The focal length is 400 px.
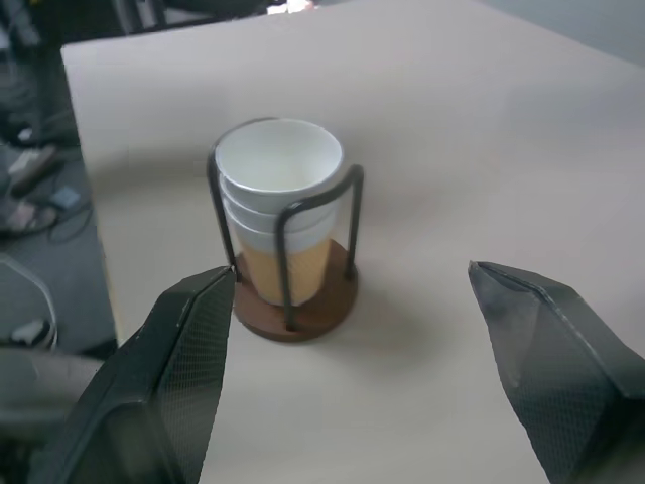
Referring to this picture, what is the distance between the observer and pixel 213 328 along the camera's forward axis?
8.3 cm

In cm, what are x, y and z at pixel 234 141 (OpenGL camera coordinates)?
(-4.8, 5.8, -23.0)

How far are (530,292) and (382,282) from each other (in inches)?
9.80

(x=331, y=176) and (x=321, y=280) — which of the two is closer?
(x=331, y=176)

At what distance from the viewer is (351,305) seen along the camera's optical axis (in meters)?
0.303

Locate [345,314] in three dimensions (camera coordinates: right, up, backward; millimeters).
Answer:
(21, -54, -298)

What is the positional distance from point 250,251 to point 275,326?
66 millimetres

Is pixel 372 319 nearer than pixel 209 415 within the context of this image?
No

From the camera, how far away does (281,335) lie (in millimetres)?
286

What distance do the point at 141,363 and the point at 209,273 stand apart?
0.109 ft

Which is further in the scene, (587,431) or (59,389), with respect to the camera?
(59,389)

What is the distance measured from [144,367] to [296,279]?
0.204 meters

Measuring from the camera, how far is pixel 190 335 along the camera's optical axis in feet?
0.230

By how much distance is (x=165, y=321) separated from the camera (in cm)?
6.9

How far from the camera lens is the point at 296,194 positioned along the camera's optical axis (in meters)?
0.208

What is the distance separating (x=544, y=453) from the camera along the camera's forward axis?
0.074 m

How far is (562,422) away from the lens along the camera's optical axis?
0.068m

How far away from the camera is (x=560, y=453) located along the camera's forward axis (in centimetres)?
6.9

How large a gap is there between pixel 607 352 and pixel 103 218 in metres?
0.406

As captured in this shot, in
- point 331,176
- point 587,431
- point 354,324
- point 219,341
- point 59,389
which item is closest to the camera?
point 587,431

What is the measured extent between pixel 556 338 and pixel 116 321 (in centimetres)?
30.8

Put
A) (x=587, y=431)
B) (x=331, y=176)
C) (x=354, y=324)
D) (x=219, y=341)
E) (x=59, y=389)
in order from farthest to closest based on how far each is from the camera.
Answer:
(x=59, y=389) → (x=354, y=324) → (x=331, y=176) → (x=219, y=341) → (x=587, y=431)

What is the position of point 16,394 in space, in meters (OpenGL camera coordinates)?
(-0.309, -0.157, -0.403)
